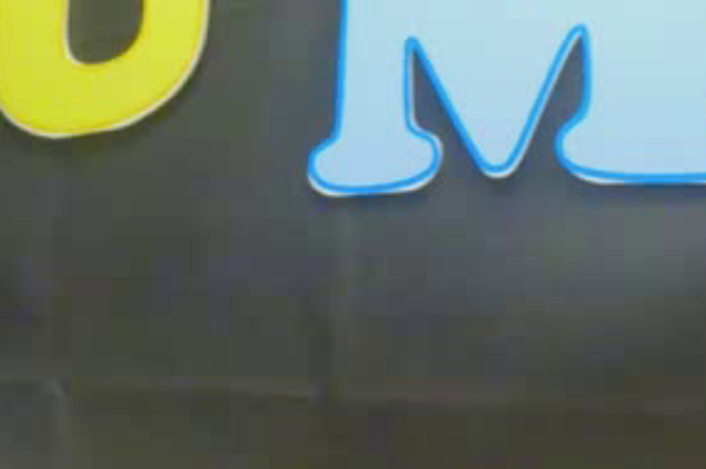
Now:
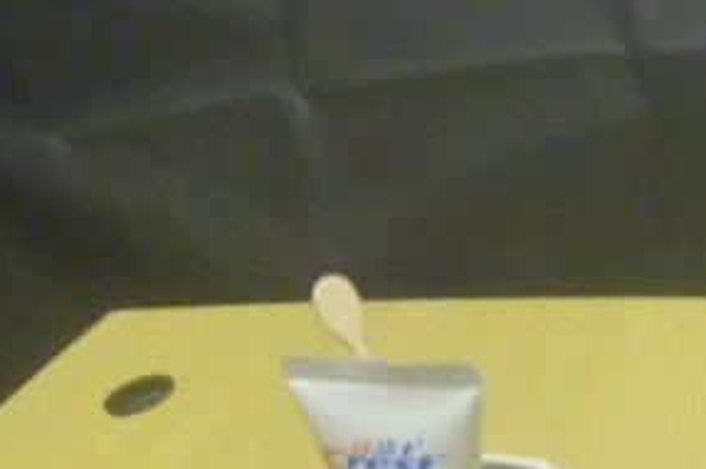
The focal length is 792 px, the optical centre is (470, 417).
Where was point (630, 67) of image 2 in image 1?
[320, 405]
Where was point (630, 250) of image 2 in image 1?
out of view
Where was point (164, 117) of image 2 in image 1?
out of view
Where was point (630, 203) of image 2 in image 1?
out of view
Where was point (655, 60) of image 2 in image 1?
[342, 400]
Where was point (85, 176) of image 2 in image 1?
out of view
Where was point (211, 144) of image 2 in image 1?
out of view
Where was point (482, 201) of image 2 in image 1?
out of view
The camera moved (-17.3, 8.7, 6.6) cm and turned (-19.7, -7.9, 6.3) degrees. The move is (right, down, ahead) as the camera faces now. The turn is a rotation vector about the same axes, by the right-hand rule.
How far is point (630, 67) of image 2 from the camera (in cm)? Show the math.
Match in image 1: (320, 405)
Lens distortion: too large to triangulate
Depth ≈ 55.5 cm
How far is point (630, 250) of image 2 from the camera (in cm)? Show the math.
Match in image 1: out of view, so can't triangulate
Depth ≈ 64.4 cm
